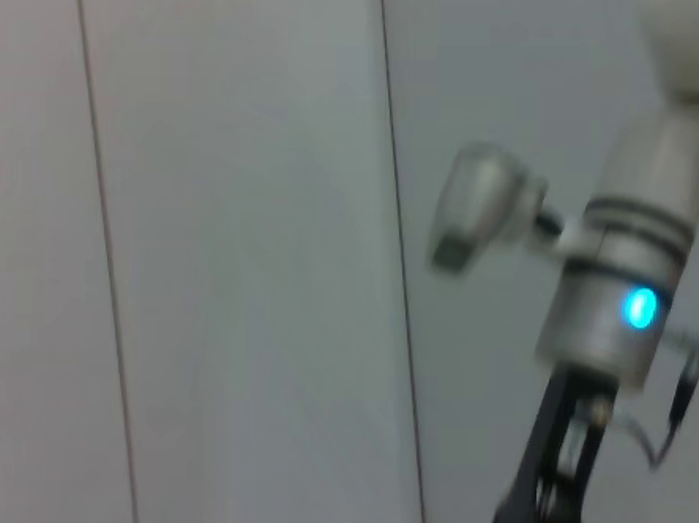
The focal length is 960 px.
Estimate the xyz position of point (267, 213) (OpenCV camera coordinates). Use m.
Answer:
(-0.058, -0.034, 0.680)

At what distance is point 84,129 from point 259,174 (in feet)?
0.52

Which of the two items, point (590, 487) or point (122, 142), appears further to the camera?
point (590, 487)

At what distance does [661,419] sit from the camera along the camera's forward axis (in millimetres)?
757

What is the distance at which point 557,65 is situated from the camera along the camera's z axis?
29.97 inches

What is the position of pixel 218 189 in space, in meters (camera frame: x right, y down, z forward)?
(-0.086, -0.047, 0.636)

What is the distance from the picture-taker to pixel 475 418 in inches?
32.44

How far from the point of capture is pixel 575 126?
2.495 feet

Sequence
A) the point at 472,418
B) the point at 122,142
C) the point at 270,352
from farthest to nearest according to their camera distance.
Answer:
the point at 472,418 → the point at 270,352 → the point at 122,142

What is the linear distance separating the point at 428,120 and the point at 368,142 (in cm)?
5.7

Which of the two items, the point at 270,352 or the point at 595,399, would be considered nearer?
the point at 595,399

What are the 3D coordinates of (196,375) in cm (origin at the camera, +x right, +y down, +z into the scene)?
(-9.7, 7.3, 61.0)

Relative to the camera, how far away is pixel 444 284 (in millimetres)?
820

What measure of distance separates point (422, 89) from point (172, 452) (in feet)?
1.26

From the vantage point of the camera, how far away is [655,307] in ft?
1.57

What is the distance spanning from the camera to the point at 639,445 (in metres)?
0.77

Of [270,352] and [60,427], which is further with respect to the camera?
[270,352]

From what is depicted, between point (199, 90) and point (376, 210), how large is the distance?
0.744 ft

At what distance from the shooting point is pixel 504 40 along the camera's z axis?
2.549ft

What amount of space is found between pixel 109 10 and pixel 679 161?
0.33 meters

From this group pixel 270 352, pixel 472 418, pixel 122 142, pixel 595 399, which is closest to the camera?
pixel 595 399

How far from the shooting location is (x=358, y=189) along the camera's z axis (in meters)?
0.78

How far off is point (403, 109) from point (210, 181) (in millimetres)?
248
